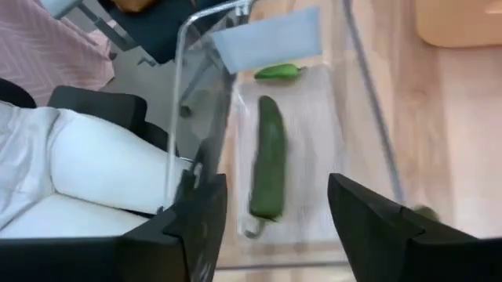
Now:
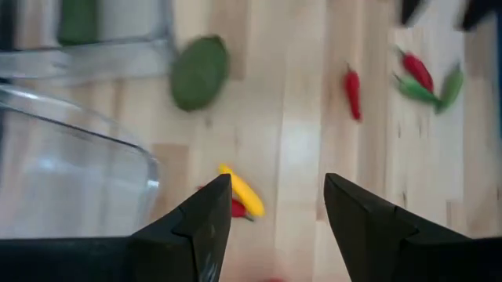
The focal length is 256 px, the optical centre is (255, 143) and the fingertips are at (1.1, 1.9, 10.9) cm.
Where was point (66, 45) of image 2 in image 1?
[260, 217]
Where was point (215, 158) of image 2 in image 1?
out of view
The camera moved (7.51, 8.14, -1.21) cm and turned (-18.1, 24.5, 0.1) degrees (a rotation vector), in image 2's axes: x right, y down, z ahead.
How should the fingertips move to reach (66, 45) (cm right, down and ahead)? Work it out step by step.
Same point in image 1: (260, 217)
Lens distortion: small
Corrected for the turn = (260, 217) rotated by (18.1, -24.5, -0.1) degrees = (146, 136)
Disparity in y = 136 - 45 = 91 px
Pixels from centre = 136 - 143 = -7 px
Depth = (focal length * move down - pixels from centre * move ahead) / disparity = (256 * 8.14 - (-7) * (-1.21)) / 91 = (2083.84 - 8.47) / 91 = 2075.37 / 91 = 22.8 cm
Right of the camera ≈ -17.2 cm
Down from the camera ≈ -8.9 cm
Offset = (right, down, depth) - fingertips = (-17.2, -8.9, 22.8) - (1.1, 1.9, 10.9) = (-18.3, -10.8, 11.9) cm
Between the fingers? no
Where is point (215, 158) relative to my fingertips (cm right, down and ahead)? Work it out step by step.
Same point in image 1: out of view, so can't triangulate
Depth by eye ≈ 26.9 cm
Right of the camera = (x - centre x) * depth / focal length = (215 - 255) * 26.9 / 256 = -4.2 cm
Down from the camera = (y - centre y) * depth / focal length = (158 - 143) * 26.9 / 256 = 1.6 cm
Offset = (right, down, depth) - fingertips = (-4.2, 1.6, 26.9) - (1.1, 1.9, 10.9) = (-5.3, -0.3, 16.0) cm
Between the fingers? no
